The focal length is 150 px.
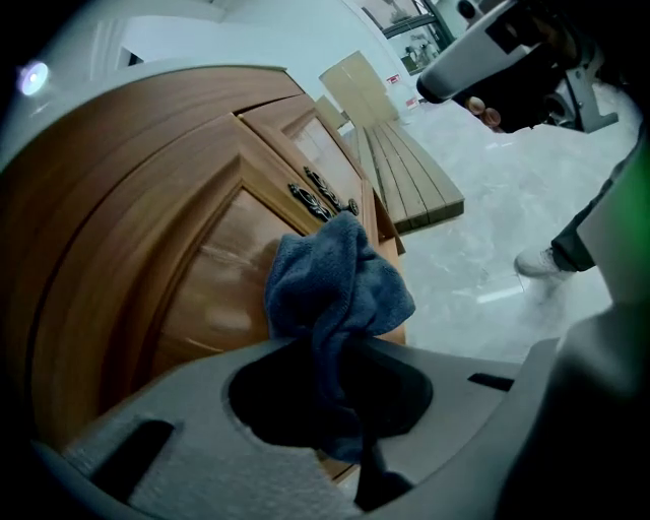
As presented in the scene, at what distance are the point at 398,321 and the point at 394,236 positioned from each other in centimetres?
55.5

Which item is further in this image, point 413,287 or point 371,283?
point 413,287

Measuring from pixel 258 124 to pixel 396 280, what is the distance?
0.177 meters

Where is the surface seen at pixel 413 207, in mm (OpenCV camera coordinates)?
(403, -231, 619)

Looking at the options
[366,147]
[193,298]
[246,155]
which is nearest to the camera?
[193,298]

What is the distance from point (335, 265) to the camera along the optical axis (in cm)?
8.8

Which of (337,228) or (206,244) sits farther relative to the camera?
(337,228)

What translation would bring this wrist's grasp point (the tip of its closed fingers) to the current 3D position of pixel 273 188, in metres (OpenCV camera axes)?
(-0.048, -0.108, 0.001)

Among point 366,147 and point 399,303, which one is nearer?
point 399,303

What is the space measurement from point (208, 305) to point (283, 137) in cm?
16.6

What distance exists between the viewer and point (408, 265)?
610mm

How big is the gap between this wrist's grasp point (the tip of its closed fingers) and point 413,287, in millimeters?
562

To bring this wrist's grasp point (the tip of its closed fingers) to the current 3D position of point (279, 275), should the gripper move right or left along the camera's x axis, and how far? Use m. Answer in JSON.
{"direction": "left", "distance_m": 0.039}

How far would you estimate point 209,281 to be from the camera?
69 mm

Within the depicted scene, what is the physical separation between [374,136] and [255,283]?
184.4 cm

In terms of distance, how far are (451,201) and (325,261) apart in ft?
2.336

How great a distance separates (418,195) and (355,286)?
753 millimetres

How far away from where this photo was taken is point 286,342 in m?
0.078

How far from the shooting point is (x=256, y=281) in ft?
0.300

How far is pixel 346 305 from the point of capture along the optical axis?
0.087 m

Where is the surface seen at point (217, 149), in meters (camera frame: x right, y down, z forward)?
(-0.070, -0.072, 0.076)

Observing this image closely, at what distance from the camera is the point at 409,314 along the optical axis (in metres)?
0.089

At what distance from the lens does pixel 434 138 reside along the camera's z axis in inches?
34.45

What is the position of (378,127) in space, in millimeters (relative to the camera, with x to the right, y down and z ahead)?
(619, -1518, 1399)

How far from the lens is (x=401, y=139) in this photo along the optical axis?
3.213 feet

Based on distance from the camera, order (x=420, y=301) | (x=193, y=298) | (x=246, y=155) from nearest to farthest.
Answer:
(x=193, y=298)
(x=246, y=155)
(x=420, y=301)

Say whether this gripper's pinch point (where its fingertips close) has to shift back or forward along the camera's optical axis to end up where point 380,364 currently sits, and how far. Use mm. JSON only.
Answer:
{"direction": "back", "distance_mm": 52}
